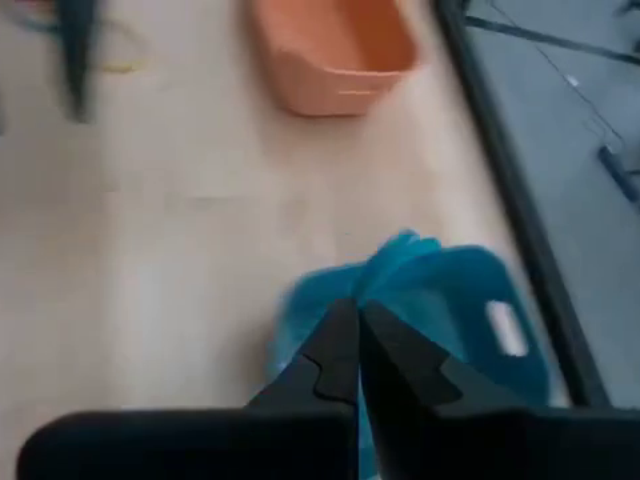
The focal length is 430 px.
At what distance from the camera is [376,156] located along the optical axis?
334 millimetres

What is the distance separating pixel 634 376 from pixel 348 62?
5.879 ft

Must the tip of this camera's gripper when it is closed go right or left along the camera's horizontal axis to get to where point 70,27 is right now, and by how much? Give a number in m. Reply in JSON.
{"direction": "left", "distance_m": 0.098}

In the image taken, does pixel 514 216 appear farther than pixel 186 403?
Yes

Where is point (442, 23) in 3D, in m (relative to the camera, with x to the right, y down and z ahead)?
(0.122, -0.216, 0.432)

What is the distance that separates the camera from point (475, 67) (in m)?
0.403

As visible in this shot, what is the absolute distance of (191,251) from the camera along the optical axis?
0.250 metres

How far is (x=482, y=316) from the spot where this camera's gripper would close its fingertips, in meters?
0.192

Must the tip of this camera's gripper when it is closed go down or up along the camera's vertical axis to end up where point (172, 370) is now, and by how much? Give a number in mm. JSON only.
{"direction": "down", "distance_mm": 48}

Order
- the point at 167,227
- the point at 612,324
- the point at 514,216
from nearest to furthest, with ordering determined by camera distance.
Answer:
the point at 167,227, the point at 514,216, the point at 612,324

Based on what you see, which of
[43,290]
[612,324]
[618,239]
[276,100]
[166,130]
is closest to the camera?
[43,290]

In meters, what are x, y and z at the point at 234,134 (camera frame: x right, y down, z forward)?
(-0.058, -0.071, 0.291)

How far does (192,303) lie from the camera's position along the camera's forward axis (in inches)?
9.43

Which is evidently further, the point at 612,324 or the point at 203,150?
the point at 612,324

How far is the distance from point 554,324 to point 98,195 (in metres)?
0.327

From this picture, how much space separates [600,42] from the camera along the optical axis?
102.27 inches

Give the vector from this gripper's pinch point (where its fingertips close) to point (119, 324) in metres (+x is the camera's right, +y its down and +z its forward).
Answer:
(-0.113, 0.025, 0.112)

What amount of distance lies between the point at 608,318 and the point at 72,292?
1.922m

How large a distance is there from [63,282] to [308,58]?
191 mm

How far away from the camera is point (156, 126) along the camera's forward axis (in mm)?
271

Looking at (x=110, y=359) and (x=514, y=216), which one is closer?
(x=110, y=359)

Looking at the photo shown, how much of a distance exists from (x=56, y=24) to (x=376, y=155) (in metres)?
0.228

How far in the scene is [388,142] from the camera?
0.344 m

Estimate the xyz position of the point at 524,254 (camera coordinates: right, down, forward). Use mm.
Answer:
(165, 11, 350)

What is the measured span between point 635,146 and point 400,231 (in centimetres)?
256.7

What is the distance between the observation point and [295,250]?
276 millimetres

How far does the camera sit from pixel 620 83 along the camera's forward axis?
2.482m
